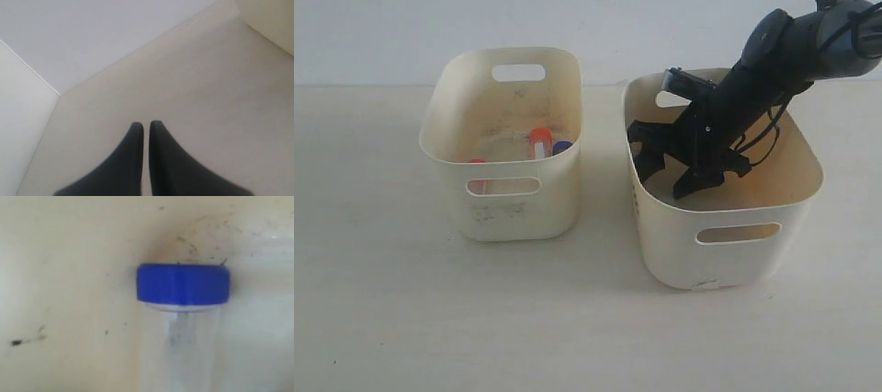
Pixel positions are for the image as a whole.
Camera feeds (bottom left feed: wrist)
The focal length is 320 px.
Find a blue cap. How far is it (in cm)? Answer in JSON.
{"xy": [182, 283], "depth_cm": 9.6}
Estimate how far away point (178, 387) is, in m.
0.133
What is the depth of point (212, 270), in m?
0.098
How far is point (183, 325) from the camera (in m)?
0.125
